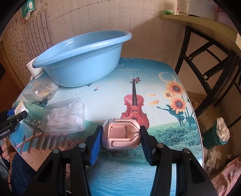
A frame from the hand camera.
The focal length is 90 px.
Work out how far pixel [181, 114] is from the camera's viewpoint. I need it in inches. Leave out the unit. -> 5.6
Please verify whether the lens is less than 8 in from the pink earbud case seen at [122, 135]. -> Yep.
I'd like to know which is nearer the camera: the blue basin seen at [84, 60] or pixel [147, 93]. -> blue basin seen at [84, 60]
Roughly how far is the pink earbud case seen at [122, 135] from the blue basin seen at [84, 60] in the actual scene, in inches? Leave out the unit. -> 5.1
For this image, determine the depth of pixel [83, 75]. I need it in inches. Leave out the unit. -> 6.4
